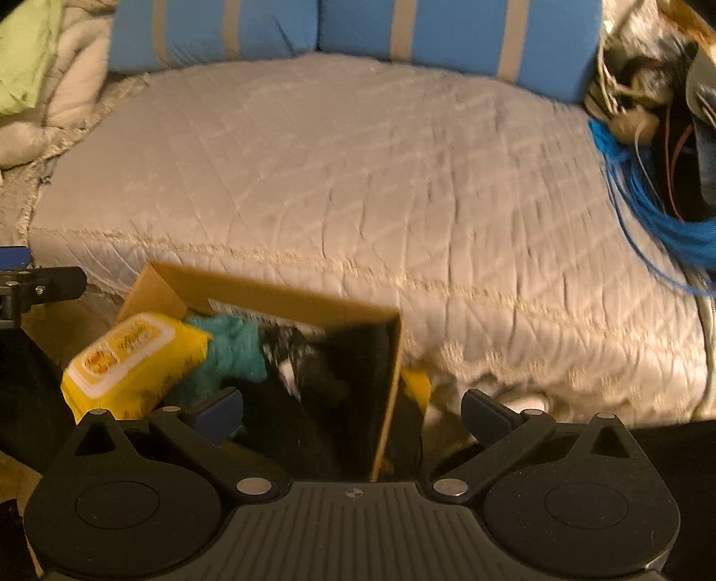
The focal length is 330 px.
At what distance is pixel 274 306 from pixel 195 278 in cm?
8.7

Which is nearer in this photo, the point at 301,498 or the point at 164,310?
the point at 301,498

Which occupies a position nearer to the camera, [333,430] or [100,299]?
[333,430]

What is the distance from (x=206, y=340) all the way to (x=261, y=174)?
8.63 inches

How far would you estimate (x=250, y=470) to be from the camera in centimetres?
6.2

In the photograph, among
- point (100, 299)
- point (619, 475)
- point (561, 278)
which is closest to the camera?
point (619, 475)

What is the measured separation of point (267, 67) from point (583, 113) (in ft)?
2.216

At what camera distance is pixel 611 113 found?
0.428 metres

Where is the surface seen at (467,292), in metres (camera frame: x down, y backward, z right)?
(-0.017, -0.314, 0.111)

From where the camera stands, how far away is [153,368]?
0.224m

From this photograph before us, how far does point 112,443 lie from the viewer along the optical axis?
62 mm

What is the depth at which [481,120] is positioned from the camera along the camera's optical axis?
441 mm

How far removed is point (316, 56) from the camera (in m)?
0.583

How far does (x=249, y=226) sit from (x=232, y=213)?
0.032 metres

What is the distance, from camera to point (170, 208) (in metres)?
0.359

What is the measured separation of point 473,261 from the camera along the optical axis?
0.317 metres

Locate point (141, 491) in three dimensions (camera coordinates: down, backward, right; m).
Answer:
(0.035, -0.047, -0.041)
